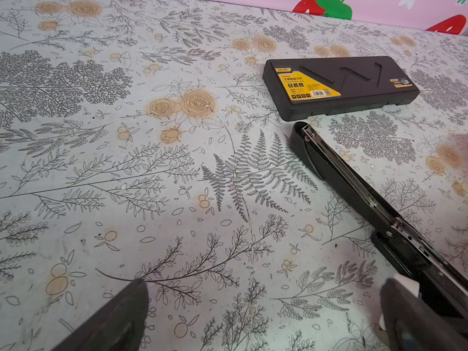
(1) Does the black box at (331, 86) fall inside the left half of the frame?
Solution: no
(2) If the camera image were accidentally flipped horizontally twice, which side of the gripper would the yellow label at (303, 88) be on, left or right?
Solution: right
